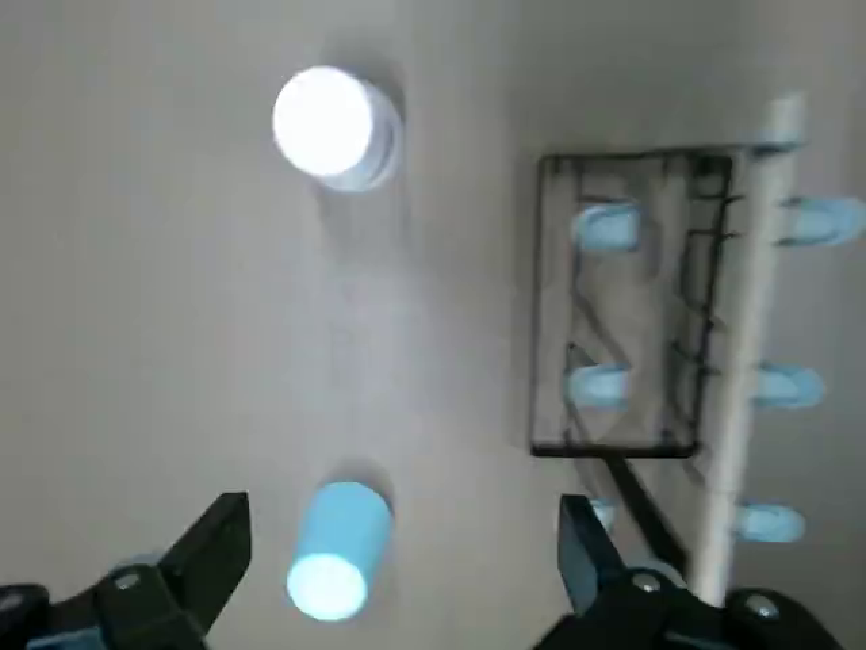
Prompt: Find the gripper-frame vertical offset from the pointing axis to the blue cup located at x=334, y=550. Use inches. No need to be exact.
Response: down by 5

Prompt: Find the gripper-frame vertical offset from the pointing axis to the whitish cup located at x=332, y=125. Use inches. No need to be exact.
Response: up by 6

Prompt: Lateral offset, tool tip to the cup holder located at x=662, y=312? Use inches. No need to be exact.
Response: right by 7

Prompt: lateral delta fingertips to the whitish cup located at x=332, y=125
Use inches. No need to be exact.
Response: left by 2

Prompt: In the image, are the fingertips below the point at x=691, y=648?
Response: no

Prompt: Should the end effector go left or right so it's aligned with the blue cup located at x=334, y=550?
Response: left

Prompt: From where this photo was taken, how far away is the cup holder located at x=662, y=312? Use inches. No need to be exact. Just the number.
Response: 16

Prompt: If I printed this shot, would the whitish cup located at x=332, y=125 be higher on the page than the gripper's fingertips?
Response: yes

